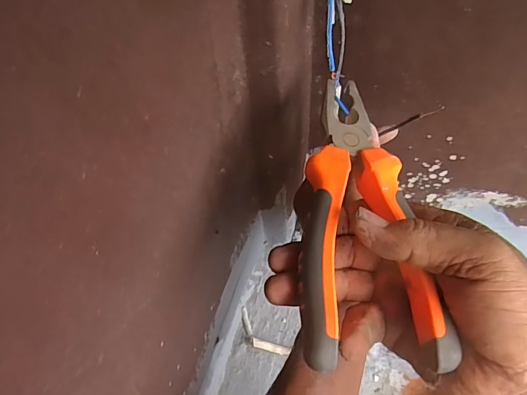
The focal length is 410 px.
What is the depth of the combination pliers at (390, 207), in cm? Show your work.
Edges: (327, 88), (336, 360)
True size parallel to the image plane ~ 17.0 cm
Size in pixels = sqrt((336 - 327)**2 + (360 - 88)**2) = 272 px
Depth = focal length * true size / size in pixels = 410 * 17.0 / 272 = 25.6 cm
